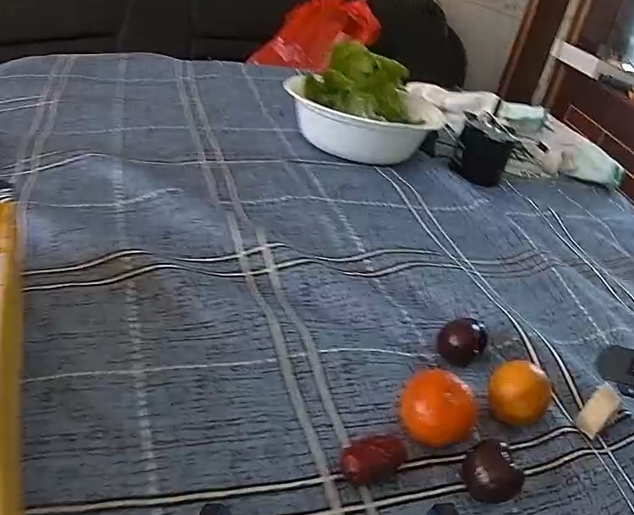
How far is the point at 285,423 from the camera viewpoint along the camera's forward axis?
228mm

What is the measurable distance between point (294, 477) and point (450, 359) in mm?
121

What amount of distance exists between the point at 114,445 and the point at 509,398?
19.0 cm

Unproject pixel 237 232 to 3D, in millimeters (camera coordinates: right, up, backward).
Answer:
(-51, 17, -338)

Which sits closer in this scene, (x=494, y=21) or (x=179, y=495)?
(x=179, y=495)

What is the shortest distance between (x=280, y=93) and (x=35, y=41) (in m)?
1.094

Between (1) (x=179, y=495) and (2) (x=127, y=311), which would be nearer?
(1) (x=179, y=495)

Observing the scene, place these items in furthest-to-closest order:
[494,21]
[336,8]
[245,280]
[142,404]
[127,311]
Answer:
[494,21]
[336,8]
[245,280]
[127,311]
[142,404]

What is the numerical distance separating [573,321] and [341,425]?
217 millimetres

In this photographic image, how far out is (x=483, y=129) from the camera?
50.6 centimetres

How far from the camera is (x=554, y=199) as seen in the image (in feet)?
1.758

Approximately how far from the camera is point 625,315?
1.219 ft

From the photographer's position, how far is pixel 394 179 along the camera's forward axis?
46.9 centimetres

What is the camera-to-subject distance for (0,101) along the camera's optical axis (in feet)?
1.589

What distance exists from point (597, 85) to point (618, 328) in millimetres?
1216

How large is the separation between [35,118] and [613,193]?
68.6 cm

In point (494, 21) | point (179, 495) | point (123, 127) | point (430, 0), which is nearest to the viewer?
point (179, 495)

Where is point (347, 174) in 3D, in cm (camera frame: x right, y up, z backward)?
(2.7, 7.4, -45.7)

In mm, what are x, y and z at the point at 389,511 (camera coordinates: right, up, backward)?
(31, -106, -199)

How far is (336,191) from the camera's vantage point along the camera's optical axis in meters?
0.423

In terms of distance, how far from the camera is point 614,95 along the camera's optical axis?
3.954ft

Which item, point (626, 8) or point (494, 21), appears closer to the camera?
point (626, 8)

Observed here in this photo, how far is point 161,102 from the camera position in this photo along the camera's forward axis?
1.782ft
